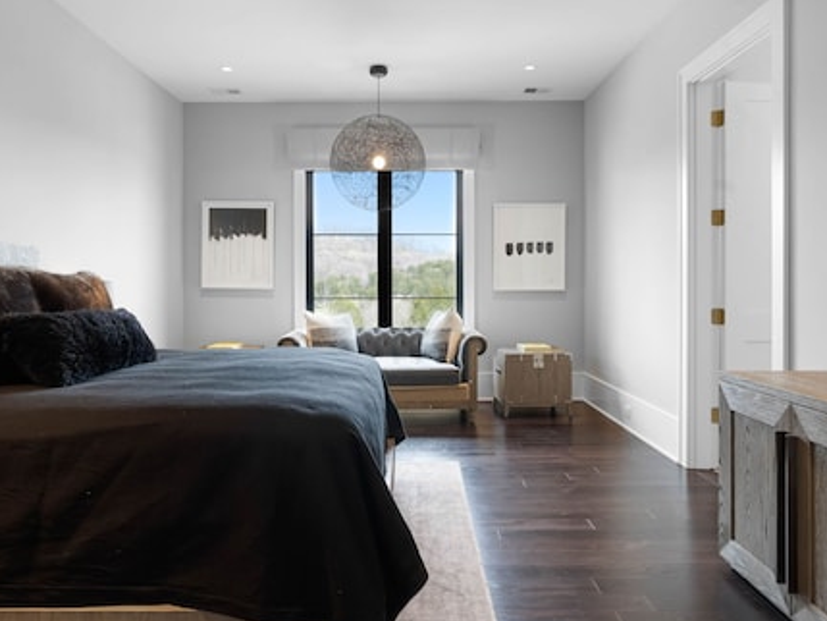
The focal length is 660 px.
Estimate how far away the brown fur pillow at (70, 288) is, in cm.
283.2
